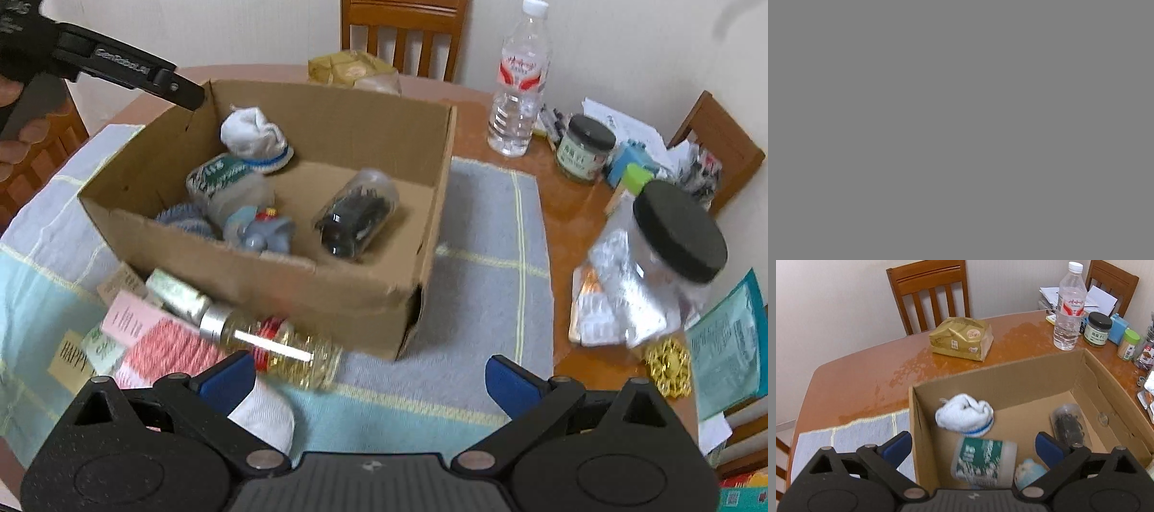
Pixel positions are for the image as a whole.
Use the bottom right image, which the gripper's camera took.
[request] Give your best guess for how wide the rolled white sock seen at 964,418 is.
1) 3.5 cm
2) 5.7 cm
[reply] 2)
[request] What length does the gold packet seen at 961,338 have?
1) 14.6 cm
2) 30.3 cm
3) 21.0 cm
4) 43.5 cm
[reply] 1)
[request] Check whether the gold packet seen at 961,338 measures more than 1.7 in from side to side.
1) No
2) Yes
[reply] 2)
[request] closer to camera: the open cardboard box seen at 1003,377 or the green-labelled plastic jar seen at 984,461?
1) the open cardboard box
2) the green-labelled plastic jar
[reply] 2)
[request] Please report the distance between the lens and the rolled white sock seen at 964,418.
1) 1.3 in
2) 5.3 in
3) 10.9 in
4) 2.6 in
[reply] 3)
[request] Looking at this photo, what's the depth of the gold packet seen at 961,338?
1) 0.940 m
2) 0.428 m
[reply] 2)
